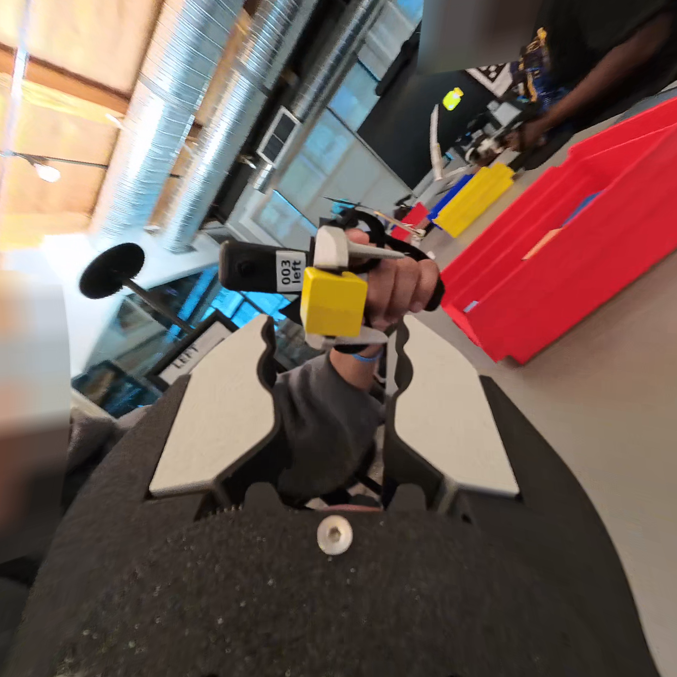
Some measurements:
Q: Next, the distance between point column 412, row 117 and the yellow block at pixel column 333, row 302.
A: 3.93 m
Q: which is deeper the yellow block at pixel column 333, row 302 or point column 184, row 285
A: point column 184, row 285
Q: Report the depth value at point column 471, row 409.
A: 0.08 m
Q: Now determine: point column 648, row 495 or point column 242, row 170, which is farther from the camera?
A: point column 242, row 170
